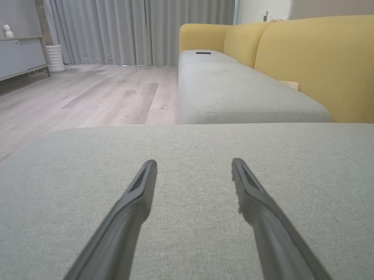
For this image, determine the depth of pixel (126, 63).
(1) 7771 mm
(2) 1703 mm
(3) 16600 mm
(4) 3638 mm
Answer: 4
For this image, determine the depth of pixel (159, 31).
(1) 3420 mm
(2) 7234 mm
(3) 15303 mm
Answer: 1
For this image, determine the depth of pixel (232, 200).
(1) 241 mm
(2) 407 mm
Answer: 1
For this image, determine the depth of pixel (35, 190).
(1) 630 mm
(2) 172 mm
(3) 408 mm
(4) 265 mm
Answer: 4
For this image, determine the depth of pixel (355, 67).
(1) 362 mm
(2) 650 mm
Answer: 2
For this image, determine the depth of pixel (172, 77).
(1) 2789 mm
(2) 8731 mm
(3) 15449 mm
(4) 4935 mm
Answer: 1
